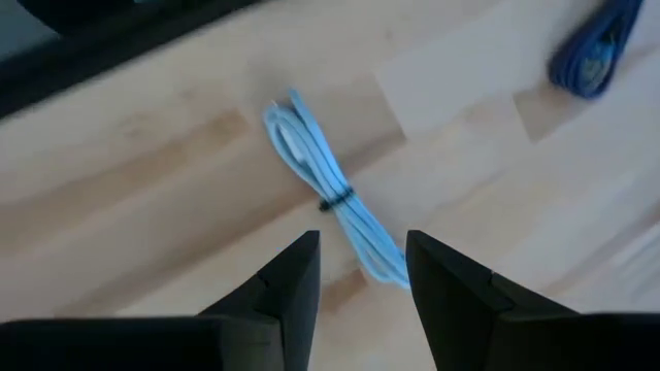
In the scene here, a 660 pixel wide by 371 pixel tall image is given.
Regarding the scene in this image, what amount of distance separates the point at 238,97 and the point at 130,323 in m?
0.141

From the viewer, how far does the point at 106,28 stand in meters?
0.147

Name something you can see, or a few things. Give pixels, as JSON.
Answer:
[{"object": "light blue bundled USB cable", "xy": [328, 186]}]

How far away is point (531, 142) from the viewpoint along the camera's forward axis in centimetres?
19.9

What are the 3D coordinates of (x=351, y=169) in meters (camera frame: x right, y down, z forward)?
(0.008, -0.009, 0.175)

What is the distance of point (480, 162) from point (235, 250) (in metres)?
0.142

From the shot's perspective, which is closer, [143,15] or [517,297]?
[517,297]

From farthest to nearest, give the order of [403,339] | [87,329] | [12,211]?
[403,339] → [12,211] → [87,329]

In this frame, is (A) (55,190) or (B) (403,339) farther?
(B) (403,339)

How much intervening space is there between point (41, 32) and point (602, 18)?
0.952 feet

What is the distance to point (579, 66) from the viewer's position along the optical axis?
0.629 ft

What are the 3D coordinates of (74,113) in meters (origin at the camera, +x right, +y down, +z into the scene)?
(-0.116, -0.032, 0.147)

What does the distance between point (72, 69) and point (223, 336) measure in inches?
6.51

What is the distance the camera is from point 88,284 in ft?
0.495

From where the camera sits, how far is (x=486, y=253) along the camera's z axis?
0.641ft

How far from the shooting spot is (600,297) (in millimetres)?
216

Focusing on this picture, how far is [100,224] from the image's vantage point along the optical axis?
0.151 meters

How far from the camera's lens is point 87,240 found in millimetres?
150
